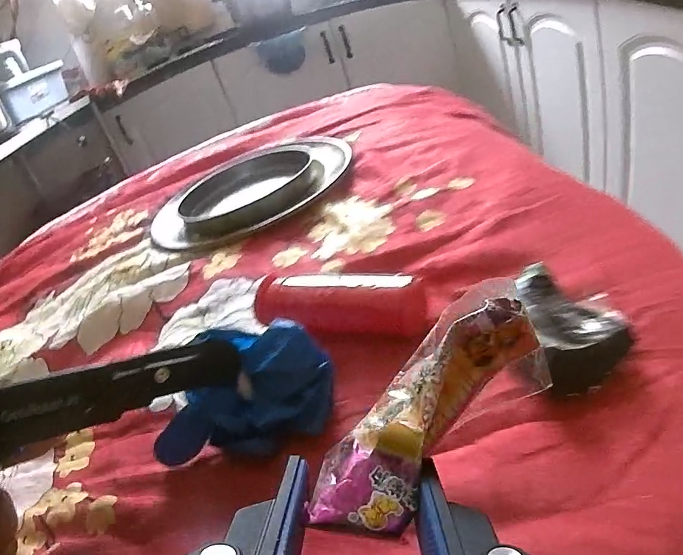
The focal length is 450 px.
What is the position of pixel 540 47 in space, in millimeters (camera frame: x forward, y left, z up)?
(968, -489, 614)

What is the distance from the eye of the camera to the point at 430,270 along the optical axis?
0.255m

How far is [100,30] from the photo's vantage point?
1550 millimetres

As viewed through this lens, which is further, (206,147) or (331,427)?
(206,147)

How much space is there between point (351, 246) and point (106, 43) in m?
1.969

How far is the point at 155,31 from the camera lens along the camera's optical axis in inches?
62.00

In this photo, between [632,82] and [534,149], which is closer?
[632,82]

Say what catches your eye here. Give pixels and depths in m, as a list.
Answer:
- red tube (343,304): 0.223 m
- colourful snack packet (424,392): 0.111 m
- dark crumpled wrapper (578,341): 0.164 m

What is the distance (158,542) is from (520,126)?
1417 millimetres

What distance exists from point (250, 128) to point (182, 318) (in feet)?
1.729

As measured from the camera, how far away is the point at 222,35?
1.576 meters

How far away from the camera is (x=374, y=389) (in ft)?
0.650

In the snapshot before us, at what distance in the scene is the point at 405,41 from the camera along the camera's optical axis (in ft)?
4.746

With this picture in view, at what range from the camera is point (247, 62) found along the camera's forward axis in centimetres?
141.7

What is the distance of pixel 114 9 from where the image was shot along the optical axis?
1.507 m

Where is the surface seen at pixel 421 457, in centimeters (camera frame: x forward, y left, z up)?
(10.5, -2.0, -4.5)

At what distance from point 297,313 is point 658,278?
7.63 inches

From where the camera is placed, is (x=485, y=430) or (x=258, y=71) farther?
(x=258, y=71)
